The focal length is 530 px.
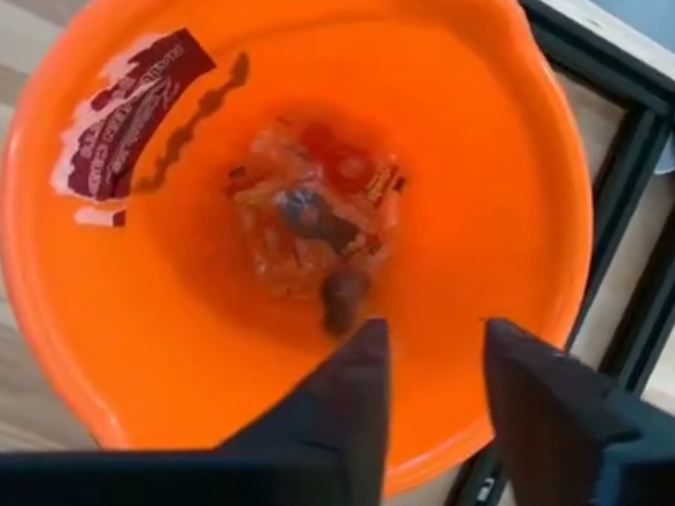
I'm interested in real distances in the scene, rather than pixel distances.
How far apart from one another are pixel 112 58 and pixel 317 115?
0.391 ft

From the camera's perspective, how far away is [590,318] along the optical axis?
302mm

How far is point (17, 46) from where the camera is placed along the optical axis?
267 millimetres

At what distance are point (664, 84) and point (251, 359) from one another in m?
0.26

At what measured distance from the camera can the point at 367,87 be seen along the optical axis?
221 mm

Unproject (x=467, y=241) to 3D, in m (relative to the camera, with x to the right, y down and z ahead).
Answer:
(0.052, -0.005, 0.209)

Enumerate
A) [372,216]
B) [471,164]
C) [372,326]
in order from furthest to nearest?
[372,216] → [471,164] → [372,326]

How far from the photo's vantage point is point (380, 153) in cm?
26.3

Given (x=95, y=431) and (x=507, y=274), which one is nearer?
(x=95, y=431)

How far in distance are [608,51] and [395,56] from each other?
0.16 m

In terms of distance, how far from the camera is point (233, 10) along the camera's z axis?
0.538ft

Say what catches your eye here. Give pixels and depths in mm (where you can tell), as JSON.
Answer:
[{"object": "orange cup", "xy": [202, 282], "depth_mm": 253}, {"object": "clear-wrapped sweet", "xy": [276, 249]}]

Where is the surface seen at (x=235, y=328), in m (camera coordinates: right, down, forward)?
(-0.046, 0.034, 0.249)

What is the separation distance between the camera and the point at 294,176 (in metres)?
0.27

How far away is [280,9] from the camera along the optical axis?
0.17 m

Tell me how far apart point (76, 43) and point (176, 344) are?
0.357 ft

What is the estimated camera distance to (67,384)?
153 millimetres

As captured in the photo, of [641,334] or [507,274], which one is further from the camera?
[641,334]
